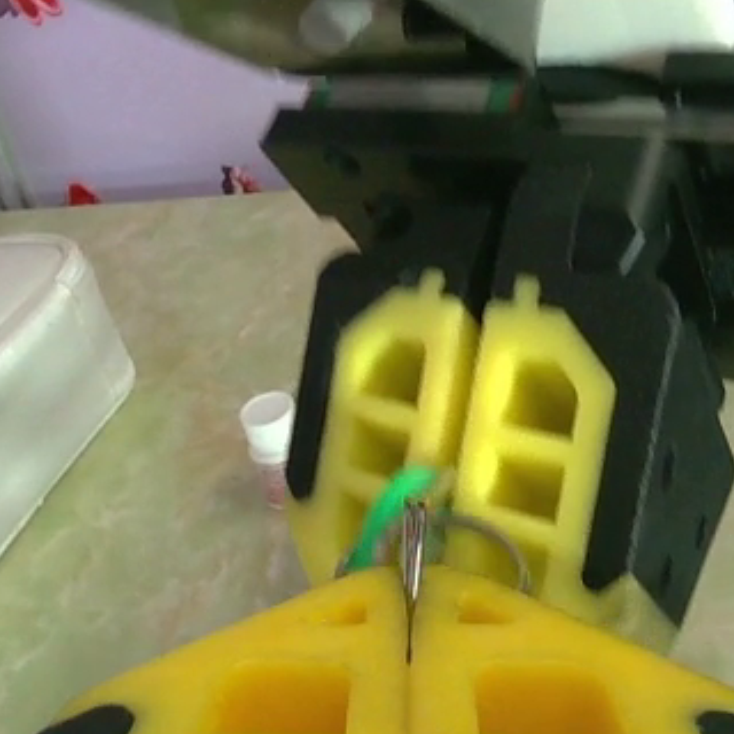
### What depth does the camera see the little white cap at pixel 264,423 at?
401 millimetres.

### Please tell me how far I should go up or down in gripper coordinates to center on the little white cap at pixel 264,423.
Down: 180 millimetres.

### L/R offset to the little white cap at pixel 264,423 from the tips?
Left: 66 millimetres.

